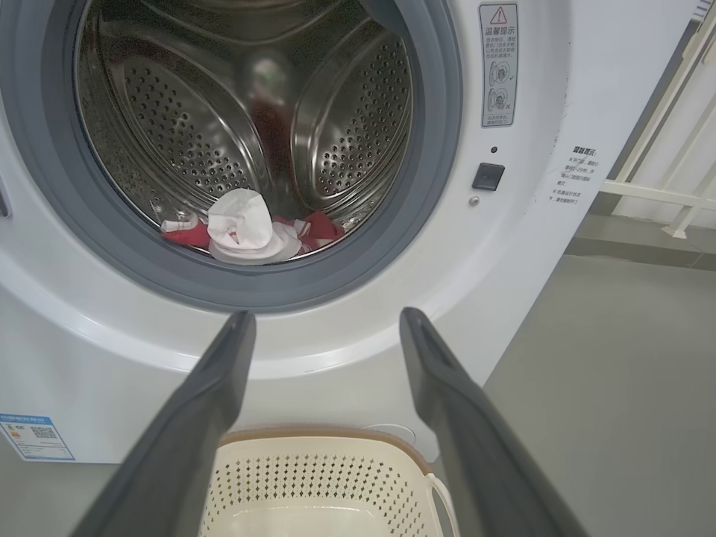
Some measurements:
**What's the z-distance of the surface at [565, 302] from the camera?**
I'd estimate 112.8cm.

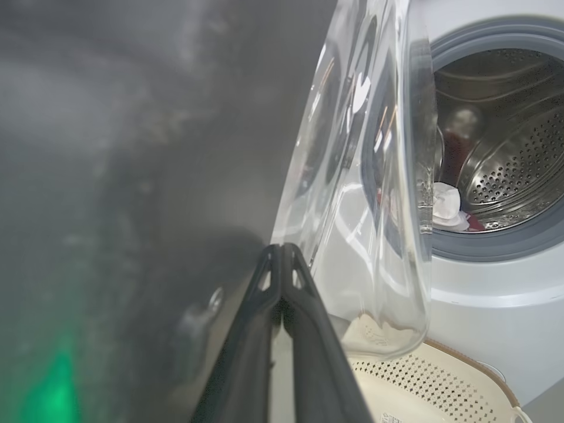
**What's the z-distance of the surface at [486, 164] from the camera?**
I'd estimate 71.6cm.

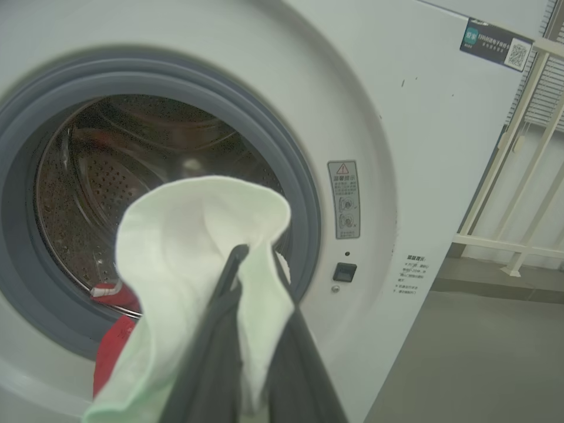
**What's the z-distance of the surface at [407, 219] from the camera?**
I'd estimate 29.0cm.

